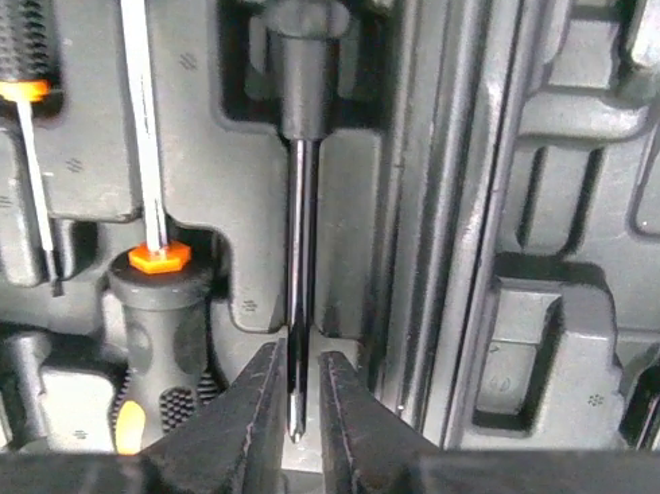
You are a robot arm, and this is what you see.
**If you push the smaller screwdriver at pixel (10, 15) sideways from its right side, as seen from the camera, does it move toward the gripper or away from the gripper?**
away from the gripper

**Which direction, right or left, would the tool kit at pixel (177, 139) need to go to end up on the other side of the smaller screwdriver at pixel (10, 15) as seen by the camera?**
left

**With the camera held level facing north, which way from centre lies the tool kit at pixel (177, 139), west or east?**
west

